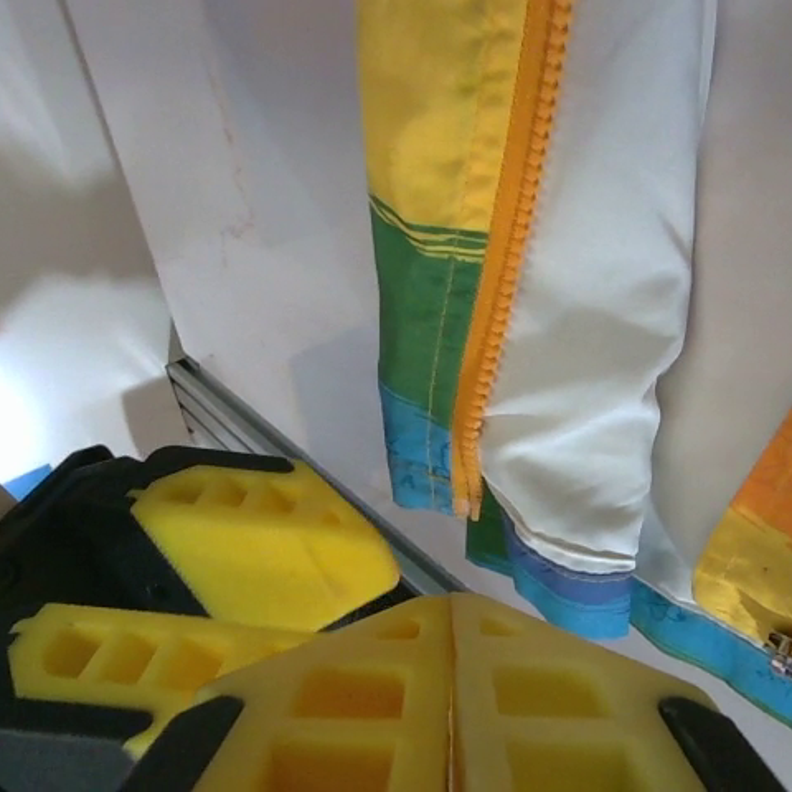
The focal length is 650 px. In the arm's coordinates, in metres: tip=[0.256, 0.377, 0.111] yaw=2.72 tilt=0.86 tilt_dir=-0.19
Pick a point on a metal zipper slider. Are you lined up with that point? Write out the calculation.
Metal zipper slider: at (781, 644)
Where the gripper would land if it went straight down: (774, 378)
Gap right in the image ≈ 0.027 m
Gap up in the image ≈ -0.065 m
Image right, in the arm's axes = (cos(yaw), sin(yaw)) = (cos(2.72), sin(2.72)) = (-0.912, 0.409)
Image up, in the arm's axes = (-sin(yaw), cos(yaw)) = (-0.409, -0.912)
Move = gap right · image right + gap up · image up = 0.027 · (-0.912, 0.409) + (-0.065) · (-0.409, -0.912) = (0.002, 0.070) m
New position = tip + move = (0.256, 0.377) + (0.002, 0.070) = (0.258, 0.447) m
Distance to move = √(0.002² + 0.070²) = 0.070 m
Lined up (within 0.02 m)? 0.070 ≥ 0.02, so no
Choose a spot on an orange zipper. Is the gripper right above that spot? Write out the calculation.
Orange zipper: at (546, 28)
Where the gripper would land if it went straight down: (774, 378)
Gap right in the image ≈ -0.055 m
Gap up in the image ≈ 0.065 m
Image right, in the arm's axes = (cos(yaw), sin(yaw)) = (cos(2.72), sin(2.72)) = (-0.912, 0.409)
Image up, in the arm's axes = (-sin(yaw), cos(yaw)) = (-0.409, -0.912)
Move = gap right · image right + gap up · image up = -0.055 · (-0.912, 0.409) + 0.065 · (-0.409, -0.912) = (0.024, -0.082) m
New position = tip + move = (0.256, 0.377) + (0.024, -0.082) = (0.280, 0.295) m
Distance to move = √(0.024² + (-0.082)²) = 0.085 m
Lined up (within 0.02 m)? 0.085 ≥ 0.02, so no
